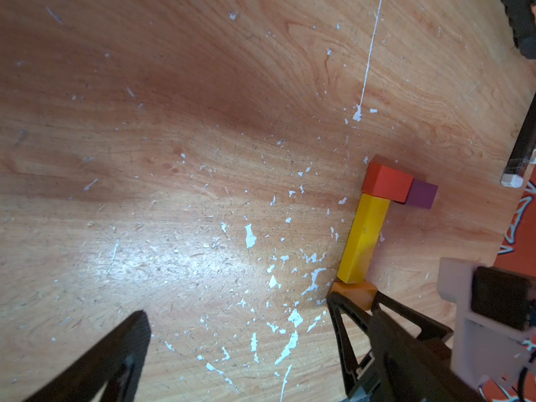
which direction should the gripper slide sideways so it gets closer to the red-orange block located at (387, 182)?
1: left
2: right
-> 2
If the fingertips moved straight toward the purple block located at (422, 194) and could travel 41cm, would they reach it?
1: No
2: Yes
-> 2
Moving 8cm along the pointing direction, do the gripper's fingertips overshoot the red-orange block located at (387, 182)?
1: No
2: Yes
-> 1
